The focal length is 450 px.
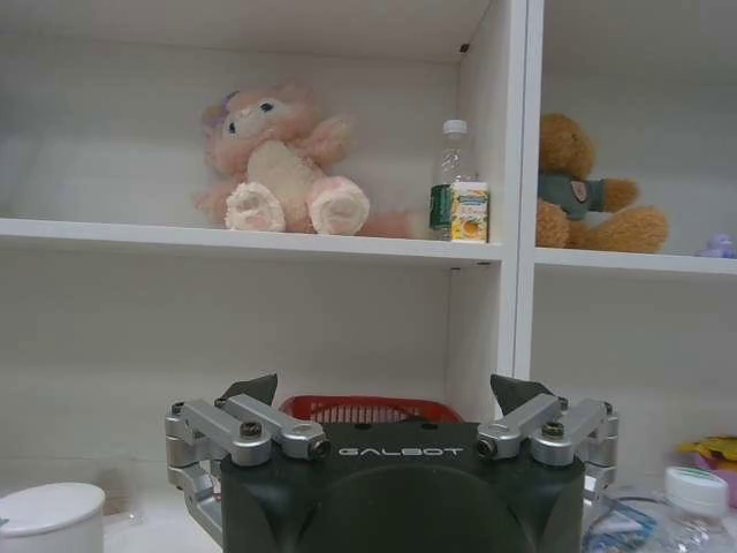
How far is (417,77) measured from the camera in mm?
736

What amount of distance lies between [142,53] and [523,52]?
585 millimetres

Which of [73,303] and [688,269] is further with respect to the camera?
[73,303]

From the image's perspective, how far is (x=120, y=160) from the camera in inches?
28.06

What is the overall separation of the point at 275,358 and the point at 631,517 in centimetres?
51.9

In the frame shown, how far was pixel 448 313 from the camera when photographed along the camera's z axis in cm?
72.6

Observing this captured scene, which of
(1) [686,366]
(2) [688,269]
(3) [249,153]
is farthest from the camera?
(1) [686,366]

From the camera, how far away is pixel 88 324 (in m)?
0.706

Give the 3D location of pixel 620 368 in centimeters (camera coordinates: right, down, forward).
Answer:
(42.7, 14.6, 74.4)

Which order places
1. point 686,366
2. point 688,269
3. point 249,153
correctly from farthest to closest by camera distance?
1. point 686,366
2. point 249,153
3. point 688,269

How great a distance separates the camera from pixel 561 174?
2.148 feet

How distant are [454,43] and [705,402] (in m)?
0.718

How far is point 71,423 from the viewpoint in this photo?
70.2 cm

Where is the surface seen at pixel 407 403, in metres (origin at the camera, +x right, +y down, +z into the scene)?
(0.069, 0.195, 0.710)

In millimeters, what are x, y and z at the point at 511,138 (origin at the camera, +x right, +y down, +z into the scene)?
(167, -159, 504)

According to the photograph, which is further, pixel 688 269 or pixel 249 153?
pixel 249 153

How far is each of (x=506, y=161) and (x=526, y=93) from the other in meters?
0.082

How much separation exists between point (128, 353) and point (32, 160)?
34.2 centimetres

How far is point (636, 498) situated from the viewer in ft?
1.943

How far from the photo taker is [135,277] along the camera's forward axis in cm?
70.9

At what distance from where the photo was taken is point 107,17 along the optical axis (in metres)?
0.653

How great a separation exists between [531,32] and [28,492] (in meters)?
0.681

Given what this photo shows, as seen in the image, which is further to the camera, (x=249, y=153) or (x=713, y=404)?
(x=713, y=404)
